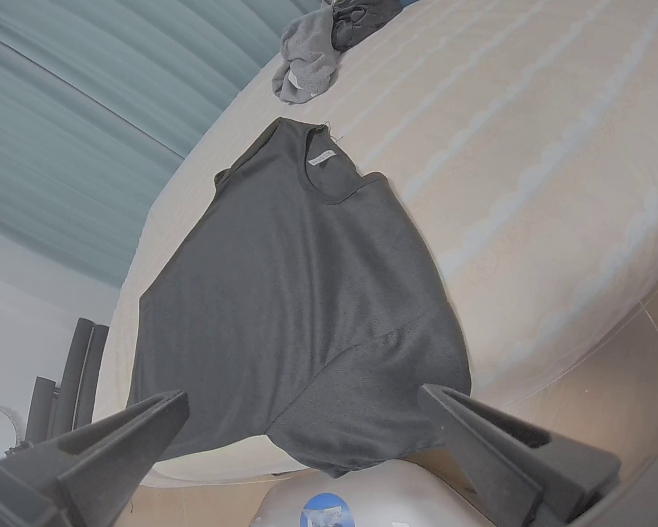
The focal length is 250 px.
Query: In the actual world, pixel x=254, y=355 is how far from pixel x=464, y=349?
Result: ~18.8 cm
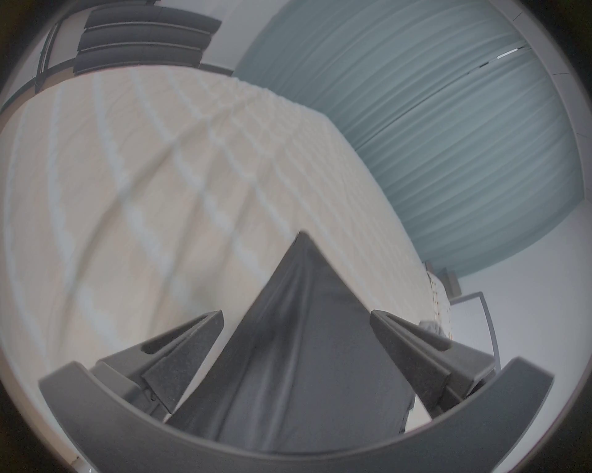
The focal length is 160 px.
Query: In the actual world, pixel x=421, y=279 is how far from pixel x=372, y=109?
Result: ~138.1 cm
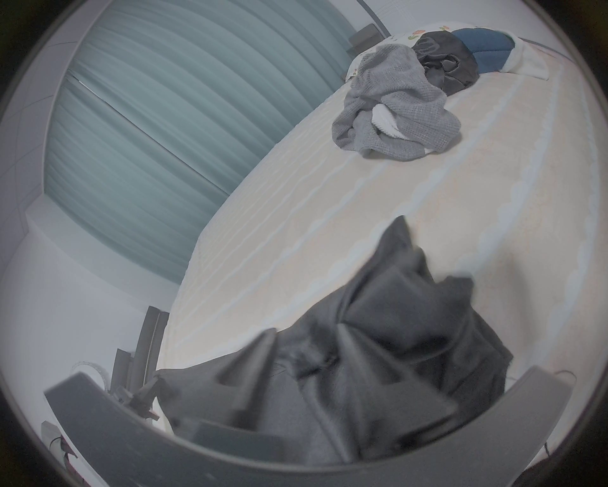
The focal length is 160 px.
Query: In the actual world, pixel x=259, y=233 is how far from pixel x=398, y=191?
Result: ~27.0 cm
